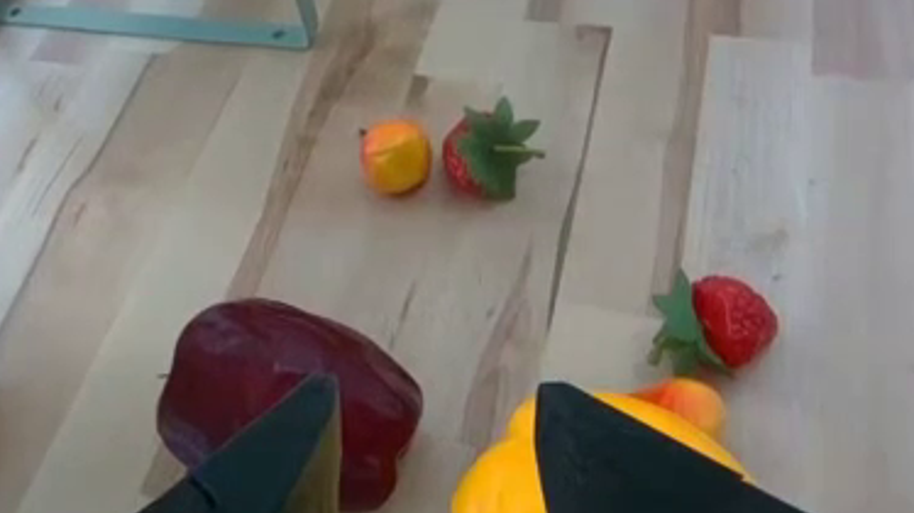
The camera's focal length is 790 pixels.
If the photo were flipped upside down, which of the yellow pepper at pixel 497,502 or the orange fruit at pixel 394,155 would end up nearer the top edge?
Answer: the yellow pepper
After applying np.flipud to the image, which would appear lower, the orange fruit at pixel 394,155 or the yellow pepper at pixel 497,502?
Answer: the orange fruit
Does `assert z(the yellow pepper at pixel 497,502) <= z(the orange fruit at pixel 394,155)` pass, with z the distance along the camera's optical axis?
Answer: yes
